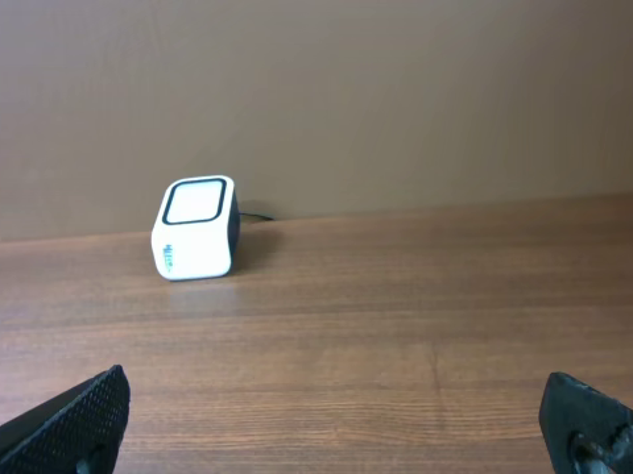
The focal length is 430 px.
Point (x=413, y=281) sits 45.7 centimeters from the camera.
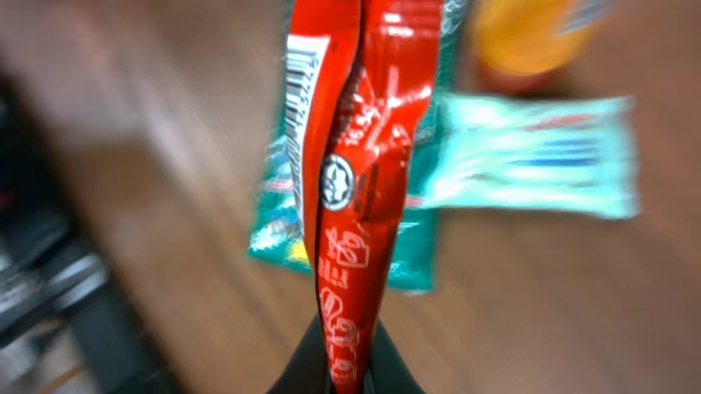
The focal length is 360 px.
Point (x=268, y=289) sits 28.2 centimeters from the camera.
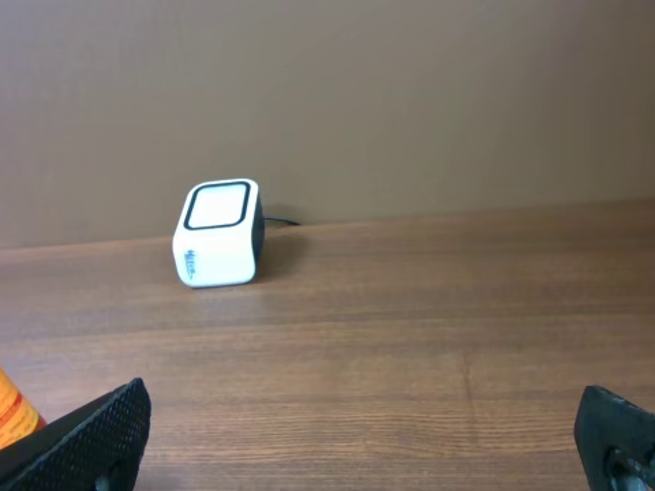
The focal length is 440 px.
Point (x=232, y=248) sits 49.5 centimeters from the camera.
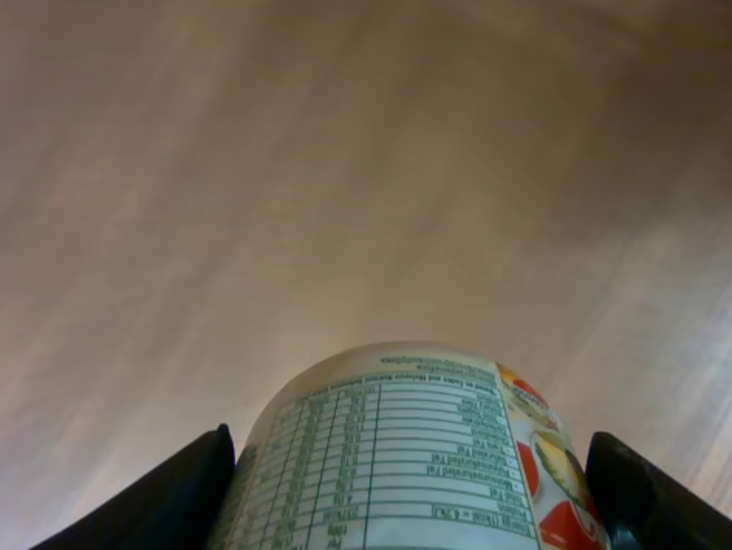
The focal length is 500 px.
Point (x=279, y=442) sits 8.2 centimeters from the camera.
